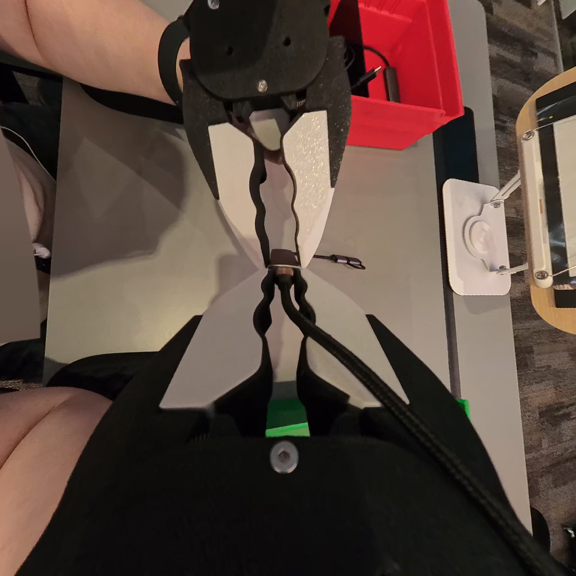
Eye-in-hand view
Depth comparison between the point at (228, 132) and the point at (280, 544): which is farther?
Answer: The point at (228, 132).
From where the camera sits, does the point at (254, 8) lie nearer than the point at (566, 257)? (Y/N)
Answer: Y.
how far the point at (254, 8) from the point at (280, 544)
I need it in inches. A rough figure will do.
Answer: Around 8 in.
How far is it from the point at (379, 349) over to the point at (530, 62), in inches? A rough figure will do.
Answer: Around 125 in.
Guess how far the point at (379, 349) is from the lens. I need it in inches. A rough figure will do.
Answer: Around 3 in.
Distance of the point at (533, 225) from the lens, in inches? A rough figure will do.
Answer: Around 13 in.
